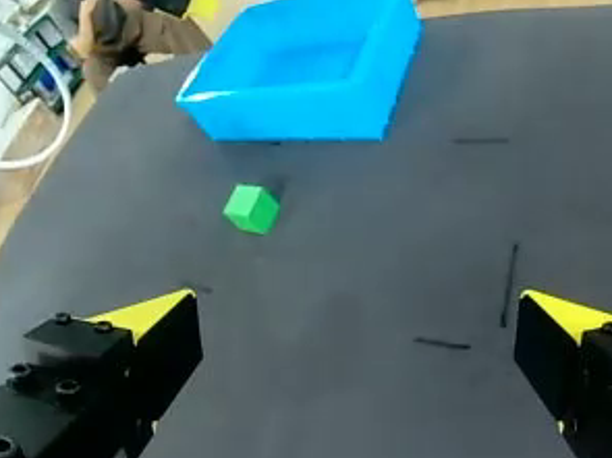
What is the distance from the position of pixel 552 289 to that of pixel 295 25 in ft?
1.337

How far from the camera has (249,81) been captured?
51.8cm

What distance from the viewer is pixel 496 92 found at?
1.108 ft

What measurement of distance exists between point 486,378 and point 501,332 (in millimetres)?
30

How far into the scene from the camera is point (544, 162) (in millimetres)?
283

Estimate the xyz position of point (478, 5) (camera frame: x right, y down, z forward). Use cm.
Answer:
(68.4, -89.4, 150.5)

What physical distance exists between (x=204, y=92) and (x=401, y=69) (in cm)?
21.9

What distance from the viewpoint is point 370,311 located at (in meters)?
0.298

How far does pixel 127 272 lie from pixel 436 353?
337mm

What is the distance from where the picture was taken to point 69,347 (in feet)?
0.248

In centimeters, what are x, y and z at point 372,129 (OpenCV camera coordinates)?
(5.6, -8.5, 36.5)

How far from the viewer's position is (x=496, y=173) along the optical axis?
30.0cm

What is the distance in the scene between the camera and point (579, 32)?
0.320m

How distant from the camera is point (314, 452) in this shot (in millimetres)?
262

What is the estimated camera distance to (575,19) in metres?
0.330

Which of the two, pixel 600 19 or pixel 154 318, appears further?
pixel 600 19

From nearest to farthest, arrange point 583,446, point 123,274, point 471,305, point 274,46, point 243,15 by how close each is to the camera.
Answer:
point 583,446 < point 471,305 < point 123,274 < point 243,15 < point 274,46

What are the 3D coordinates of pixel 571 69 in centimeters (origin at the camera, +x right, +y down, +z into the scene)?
(22.6, -13.1, 30.7)

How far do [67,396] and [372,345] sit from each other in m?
0.237

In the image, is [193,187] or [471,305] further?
[193,187]

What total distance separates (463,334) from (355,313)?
0.077m

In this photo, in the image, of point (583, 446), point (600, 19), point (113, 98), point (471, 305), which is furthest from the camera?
point (113, 98)

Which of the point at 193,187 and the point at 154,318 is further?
the point at 193,187
